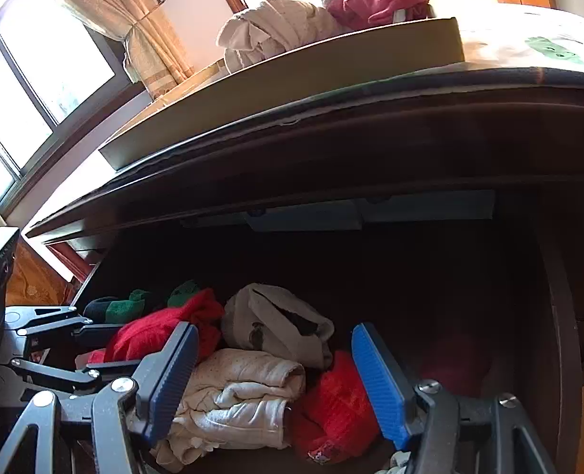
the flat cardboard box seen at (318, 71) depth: 125 millimeters
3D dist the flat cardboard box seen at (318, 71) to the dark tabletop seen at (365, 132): 41 millimeters
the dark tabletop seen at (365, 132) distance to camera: 117 millimeters
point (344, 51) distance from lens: 113 millimeters
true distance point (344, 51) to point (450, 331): 171 millimeters
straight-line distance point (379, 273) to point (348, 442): 132 millimeters
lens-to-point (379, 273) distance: 220 millimeters
